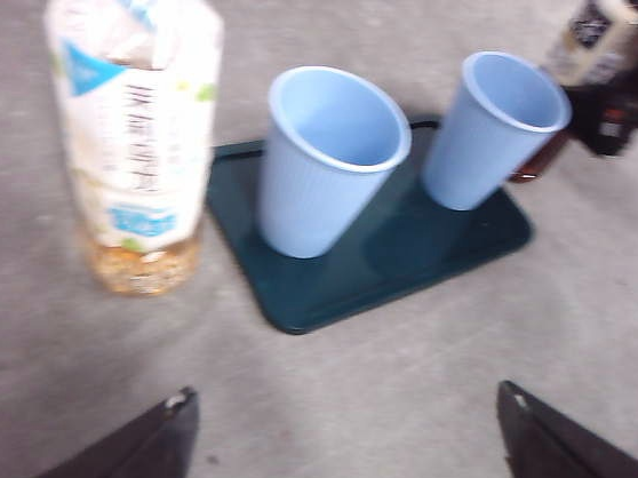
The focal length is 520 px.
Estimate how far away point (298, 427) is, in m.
0.31
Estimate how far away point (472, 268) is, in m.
0.41
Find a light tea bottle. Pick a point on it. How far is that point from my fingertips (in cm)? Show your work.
Where the fingertips would meet: pixel (353, 399), depth ≈ 12.3 cm
Light tea bottle: pixel (135, 138), depth ≈ 21.3 cm
Ahead = object depth − fingertip depth = 21.3 − 12.3 = 9.0 cm
Right of the fingertips ≈ -8.8 cm
Down from the fingertips ≈ -8.5 cm
Total distance = √(ahead² + right² + down²) = √(9.0² + (-8.8)² + (-8.5)²) = 15.2 cm
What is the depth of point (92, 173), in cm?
23.5
